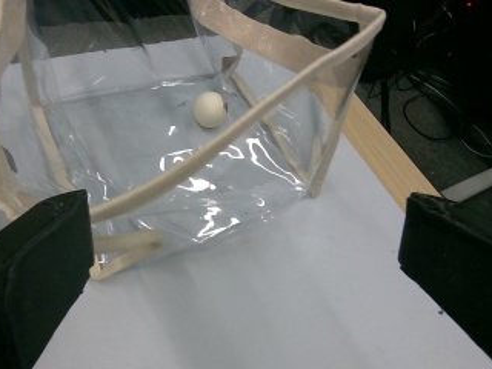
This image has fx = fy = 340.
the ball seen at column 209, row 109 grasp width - 3.8cm
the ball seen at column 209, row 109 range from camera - 36.8cm
